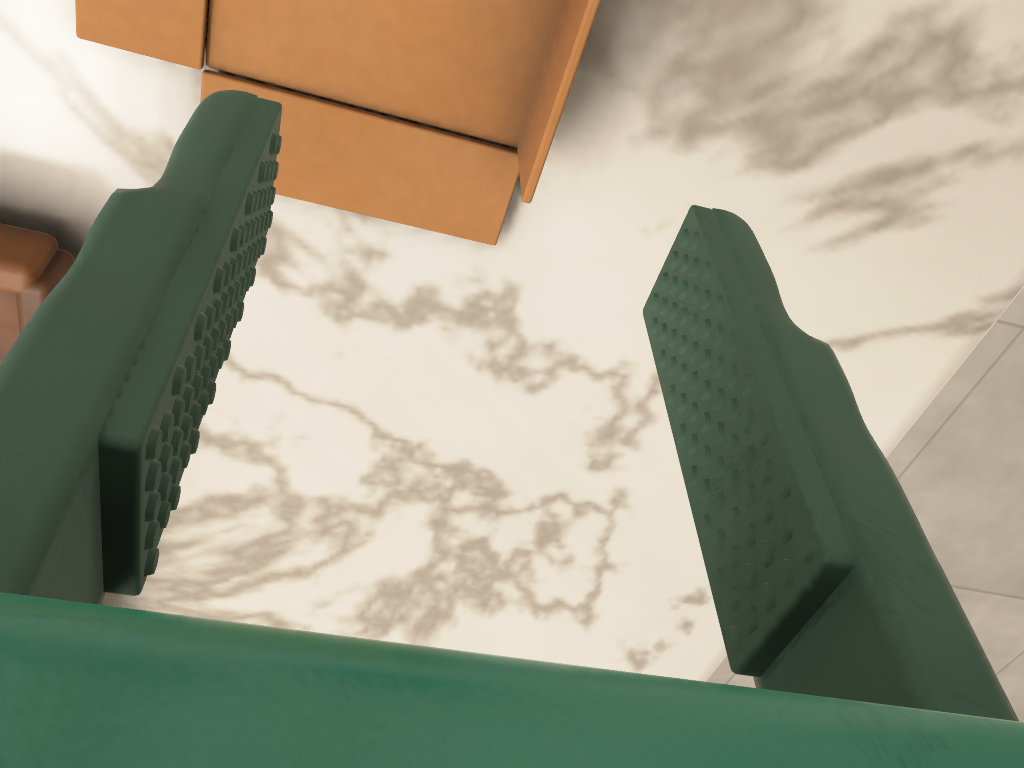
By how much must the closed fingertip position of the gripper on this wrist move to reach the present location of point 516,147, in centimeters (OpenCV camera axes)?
(0.7, -4.5, 13.5)

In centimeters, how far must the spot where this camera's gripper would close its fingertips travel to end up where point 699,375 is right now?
4.9

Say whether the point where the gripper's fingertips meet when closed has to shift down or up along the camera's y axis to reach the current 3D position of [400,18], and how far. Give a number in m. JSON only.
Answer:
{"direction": "up", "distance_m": 0.074}

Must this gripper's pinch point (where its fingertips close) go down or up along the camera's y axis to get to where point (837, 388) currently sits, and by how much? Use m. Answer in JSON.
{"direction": "down", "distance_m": 0.032}

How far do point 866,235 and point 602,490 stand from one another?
0.156 meters

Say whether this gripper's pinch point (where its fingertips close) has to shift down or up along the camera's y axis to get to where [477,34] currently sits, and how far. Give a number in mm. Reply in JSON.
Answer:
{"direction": "up", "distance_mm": 71}

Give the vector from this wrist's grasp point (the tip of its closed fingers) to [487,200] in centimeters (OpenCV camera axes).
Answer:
(-0.3, -2.9, 14.3)

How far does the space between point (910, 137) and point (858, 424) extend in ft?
0.728

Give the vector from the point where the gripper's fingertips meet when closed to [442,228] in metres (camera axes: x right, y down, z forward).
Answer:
(-0.018, -0.021, 0.150)

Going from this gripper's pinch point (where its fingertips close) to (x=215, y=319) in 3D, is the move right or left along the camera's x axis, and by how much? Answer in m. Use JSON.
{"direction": "left", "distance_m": 0.027}

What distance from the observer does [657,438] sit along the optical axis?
0.372 meters

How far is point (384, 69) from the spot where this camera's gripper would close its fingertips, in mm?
137

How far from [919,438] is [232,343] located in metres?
1.408

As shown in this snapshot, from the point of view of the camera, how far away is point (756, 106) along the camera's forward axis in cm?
27.7

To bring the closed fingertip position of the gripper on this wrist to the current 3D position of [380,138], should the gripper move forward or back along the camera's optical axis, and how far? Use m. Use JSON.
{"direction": "forward", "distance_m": 0.128}

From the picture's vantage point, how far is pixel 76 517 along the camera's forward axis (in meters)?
0.069

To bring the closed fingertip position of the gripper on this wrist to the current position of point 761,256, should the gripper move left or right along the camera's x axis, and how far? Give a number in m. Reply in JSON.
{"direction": "right", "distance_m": 0.042}

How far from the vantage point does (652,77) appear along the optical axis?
0.884 ft

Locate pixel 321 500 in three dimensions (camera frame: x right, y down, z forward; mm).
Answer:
(-86, 52, 390)

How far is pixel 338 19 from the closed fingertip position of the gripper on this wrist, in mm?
138
